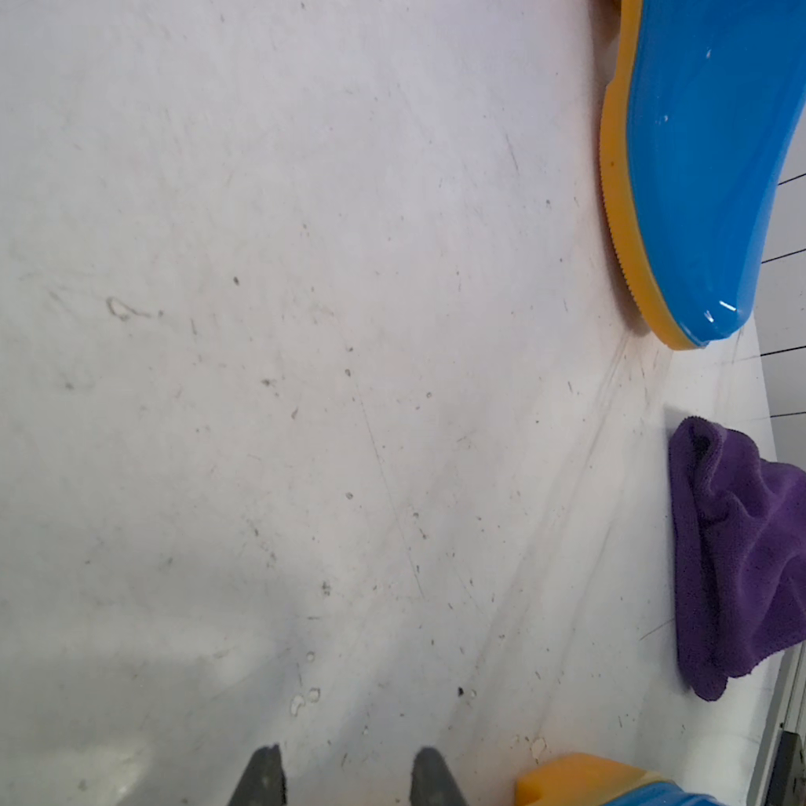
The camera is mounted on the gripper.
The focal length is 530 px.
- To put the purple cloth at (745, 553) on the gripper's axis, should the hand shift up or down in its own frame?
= down
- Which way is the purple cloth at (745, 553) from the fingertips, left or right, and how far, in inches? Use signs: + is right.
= 8.2
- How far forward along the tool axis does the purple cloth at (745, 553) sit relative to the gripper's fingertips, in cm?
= 15.4
